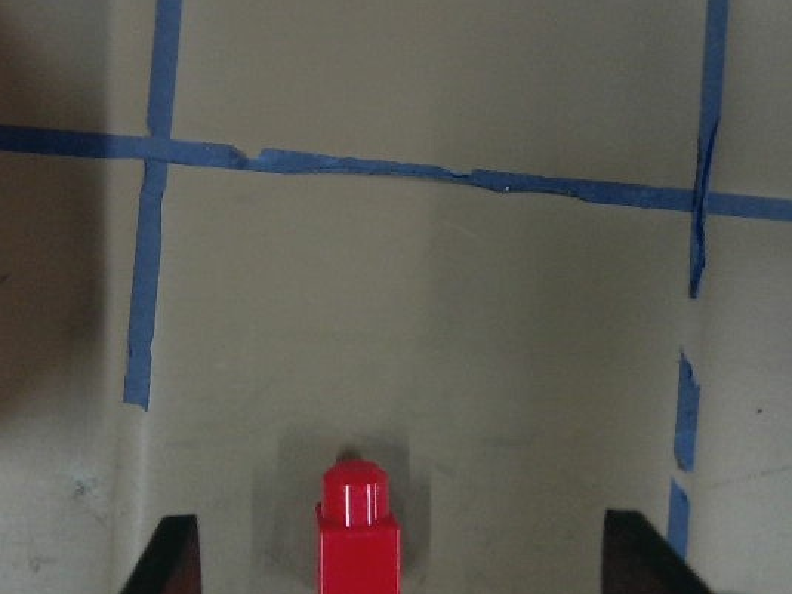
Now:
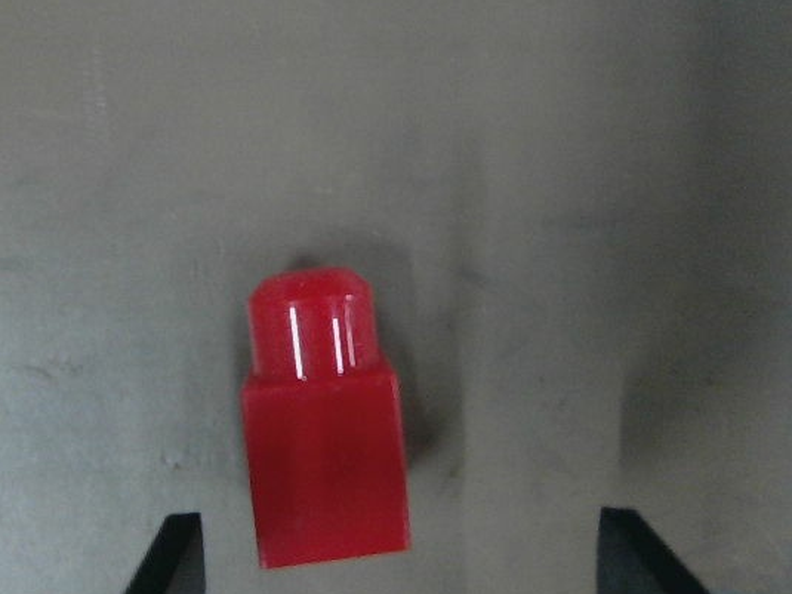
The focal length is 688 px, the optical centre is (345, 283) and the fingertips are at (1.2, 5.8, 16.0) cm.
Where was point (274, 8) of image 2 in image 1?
[347, 319]
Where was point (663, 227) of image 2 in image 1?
[547, 447]
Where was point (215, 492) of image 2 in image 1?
[286, 581]
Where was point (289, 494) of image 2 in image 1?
[339, 588]
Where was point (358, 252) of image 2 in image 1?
[380, 451]
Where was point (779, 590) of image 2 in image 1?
out of view
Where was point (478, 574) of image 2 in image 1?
out of view
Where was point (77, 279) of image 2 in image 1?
[224, 455]
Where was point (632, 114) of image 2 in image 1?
[532, 385]
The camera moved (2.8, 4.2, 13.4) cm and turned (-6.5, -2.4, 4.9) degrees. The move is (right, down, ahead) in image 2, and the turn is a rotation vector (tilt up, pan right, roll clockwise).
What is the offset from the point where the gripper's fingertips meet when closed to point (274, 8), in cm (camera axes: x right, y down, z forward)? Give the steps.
Same point in image 1: (347, 319)
Lens distortion: small
Corrected for the turn = (347, 319) rotated by (6.5, 2.4, -4.9) degrees = (376, 239)
Parallax in y = 239 − 8 = 231 px
Pixels from centre = 239 − 283 = -44 px
Depth = (focal length × move down − pixels from centre × move ahead) / parallax = (688 × 4.2 − (-44) × 13.4) / 231 = (2889.6 − (-589.6)) / 231 = 3479.2 / 231 = 15.1 cm
Right of the camera = (x − centre x) × depth / focal length = (274 − 345) × 15.1 / 688 = -1.6 cm
Down from the camera = (y − centre y) × depth / focal length = (8 − 283) × 15.1 / 688 = -6.0 cm
From the fingertips = (right, down, depth) − fingertips = (-1.6, -6.0, 15.1) − (1.2, 5.8, 16.0) = (-2.8, -11.8, -0.9) cm
Between the fingers? no
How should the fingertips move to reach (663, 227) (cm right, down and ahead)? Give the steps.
Same point in image 1: (547, 447)
Lens distortion: small
Corrected for the turn = (547, 447) rotated by (6.5, 2.4, -4.9) degrees = (585, 349)
Parallax in y = 349 − 227 = 122 px
Pixels from centre = 349 − 283 = 66 px
Depth = (focal length × move down − pixels from centre × move ahead) / parallax = (688 × 4.2 − 66 × 13.4) / 122 = (2889.6 − 884.4) / 122 = 2005.2 / 122 = 16.4 cm
Right of the camera = (x − centre x) × depth / focal length = (663 − 345) × 16.4 / 688 = 7.6 cm
Down from the camera = (y − centre y) × depth / focal length = (227 − 283) × 16.4 / 688 = -1.3 cm
From the fingertips = (right, down, depth) − fingertips = (7.6, -1.3, 16.4) − (1.2, 5.8, 16.0) = (6.4, -7.1, 0.4) cm
Between the fingers? no
